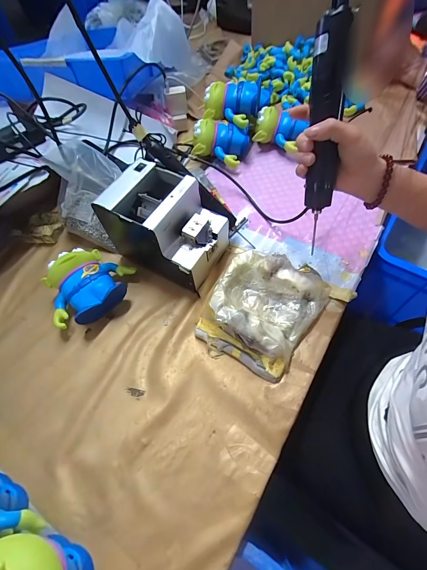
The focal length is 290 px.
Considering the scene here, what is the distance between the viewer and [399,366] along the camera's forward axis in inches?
16.63

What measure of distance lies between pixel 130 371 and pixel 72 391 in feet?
0.30

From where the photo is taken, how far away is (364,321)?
0.56 m

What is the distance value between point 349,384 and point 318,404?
6.3 cm

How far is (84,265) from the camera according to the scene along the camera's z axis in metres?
0.51

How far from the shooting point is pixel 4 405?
0.46 m

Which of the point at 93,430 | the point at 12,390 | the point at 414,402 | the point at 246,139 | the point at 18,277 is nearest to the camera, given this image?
the point at 414,402

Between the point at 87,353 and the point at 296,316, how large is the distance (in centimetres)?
35.0

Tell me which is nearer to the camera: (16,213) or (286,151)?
(16,213)

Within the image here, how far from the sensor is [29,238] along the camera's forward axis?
0.64 meters

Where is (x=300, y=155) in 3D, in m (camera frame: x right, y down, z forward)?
(0.106, -0.157, 0.355)

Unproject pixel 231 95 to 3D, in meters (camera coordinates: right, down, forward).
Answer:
(0.042, -0.434, 0.672)

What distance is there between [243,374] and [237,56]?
1.08 meters

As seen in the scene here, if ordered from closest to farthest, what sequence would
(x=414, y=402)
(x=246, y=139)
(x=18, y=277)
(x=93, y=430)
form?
(x=414, y=402), (x=93, y=430), (x=18, y=277), (x=246, y=139)

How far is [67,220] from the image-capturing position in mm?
604

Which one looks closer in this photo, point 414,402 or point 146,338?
point 414,402

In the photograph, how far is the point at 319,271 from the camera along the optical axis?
0.54 metres

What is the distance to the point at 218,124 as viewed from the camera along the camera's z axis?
2.230ft

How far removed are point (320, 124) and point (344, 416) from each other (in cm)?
45.5

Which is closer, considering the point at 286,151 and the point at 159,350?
the point at 159,350

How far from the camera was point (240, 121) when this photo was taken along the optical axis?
685 mm

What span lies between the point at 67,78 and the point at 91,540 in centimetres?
90.7

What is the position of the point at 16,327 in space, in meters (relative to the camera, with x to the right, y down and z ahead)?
(-0.359, 0.077, 0.535)
